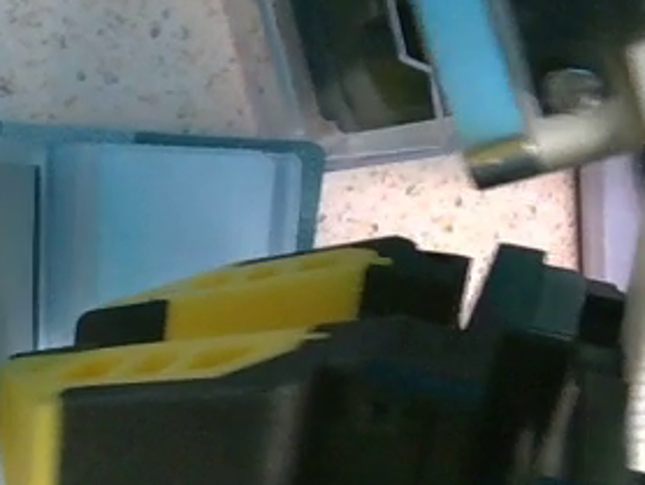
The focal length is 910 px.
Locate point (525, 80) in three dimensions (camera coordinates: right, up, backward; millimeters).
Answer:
(25, 20, -118)

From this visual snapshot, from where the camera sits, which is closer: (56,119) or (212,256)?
(56,119)

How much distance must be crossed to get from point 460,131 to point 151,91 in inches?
4.82

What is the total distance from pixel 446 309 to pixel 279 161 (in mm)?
87

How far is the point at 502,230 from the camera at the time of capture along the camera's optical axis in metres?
0.35

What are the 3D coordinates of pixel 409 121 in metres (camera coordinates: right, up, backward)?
(0.024, 0.034, -0.262)

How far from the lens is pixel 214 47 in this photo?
240mm

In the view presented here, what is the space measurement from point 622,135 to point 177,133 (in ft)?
0.41

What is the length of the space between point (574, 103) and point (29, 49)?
0.421 ft

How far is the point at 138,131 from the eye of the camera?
0.21 m

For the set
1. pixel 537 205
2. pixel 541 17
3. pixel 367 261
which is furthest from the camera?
pixel 537 205

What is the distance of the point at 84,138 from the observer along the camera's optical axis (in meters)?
0.20

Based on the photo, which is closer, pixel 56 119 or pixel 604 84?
pixel 604 84

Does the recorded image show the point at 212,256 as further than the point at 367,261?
Yes

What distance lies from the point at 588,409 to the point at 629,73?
42 mm

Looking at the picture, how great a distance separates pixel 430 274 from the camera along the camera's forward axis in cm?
17.0

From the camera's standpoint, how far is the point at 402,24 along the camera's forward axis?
0.24m

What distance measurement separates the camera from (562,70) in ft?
0.39

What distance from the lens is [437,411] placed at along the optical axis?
0.384 ft

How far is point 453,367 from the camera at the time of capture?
122 mm

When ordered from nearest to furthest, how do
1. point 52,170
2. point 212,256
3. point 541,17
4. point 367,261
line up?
point 541,17 → point 367,261 → point 52,170 → point 212,256

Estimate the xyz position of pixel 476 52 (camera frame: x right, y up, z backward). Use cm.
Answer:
(1.9, 2.4, -11.8)

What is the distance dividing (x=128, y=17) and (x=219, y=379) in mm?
126
